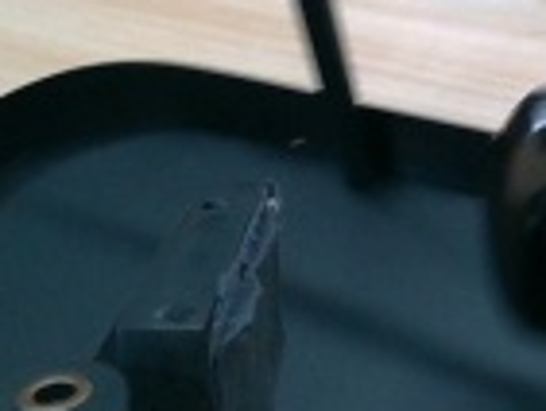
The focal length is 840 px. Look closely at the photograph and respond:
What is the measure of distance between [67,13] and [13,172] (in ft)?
0.36

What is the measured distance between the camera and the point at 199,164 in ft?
1.09

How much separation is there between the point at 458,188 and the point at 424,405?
0.08 metres

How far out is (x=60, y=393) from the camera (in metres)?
0.07

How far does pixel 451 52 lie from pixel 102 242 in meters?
0.16

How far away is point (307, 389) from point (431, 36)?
171 millimetres

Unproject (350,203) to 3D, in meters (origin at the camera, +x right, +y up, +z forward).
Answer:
(0.029, 0.001, 0.304)

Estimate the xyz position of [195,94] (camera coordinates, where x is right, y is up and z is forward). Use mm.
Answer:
(-29, 43, 334)

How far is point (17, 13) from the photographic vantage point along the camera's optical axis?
0.43m

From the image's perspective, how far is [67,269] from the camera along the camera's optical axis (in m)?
0.32

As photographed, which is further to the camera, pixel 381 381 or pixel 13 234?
pixel 13 234

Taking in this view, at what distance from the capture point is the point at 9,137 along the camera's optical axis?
0.35m

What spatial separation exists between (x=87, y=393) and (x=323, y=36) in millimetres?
194

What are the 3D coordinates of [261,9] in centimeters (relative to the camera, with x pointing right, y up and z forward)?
(-0.4, 9.1, 39.5)

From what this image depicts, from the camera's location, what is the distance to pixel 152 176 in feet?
1.10

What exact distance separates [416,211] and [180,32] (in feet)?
0.52

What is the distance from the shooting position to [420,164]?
298 millimetres

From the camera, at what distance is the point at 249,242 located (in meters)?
0.09

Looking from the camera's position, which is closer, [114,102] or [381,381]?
[381,381]

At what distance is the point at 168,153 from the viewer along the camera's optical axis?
342 millimetres
